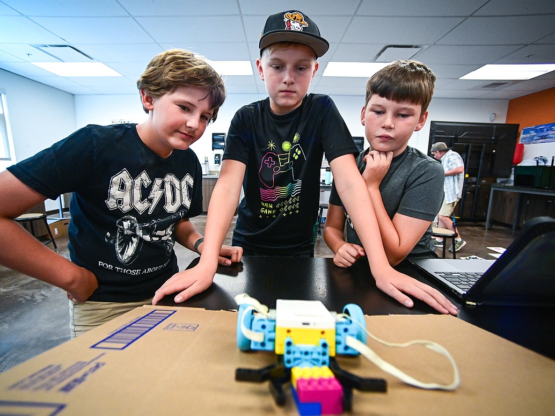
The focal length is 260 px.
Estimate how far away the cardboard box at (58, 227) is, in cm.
372.7
